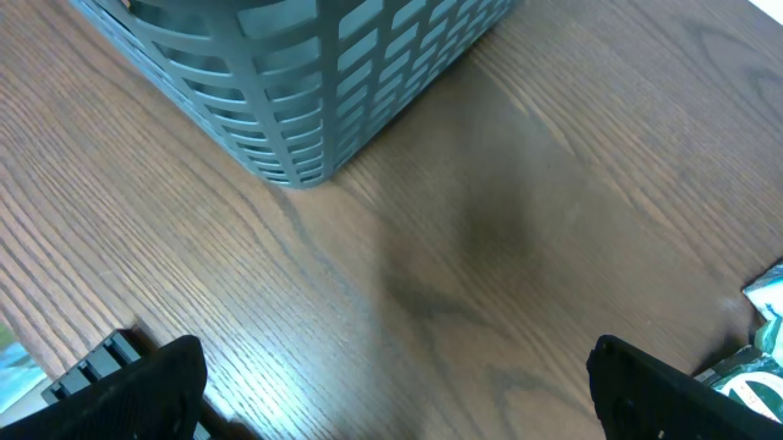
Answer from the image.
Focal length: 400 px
Compute the x-y correction (end-effector frame, no approach) needed to point the gripper at the basket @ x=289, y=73. Translate 44mm to the left and 54mm up.
How far forward must the end effector still travel before its fingertips draw level with the basket? Roughly 108mm ahead of the tips.
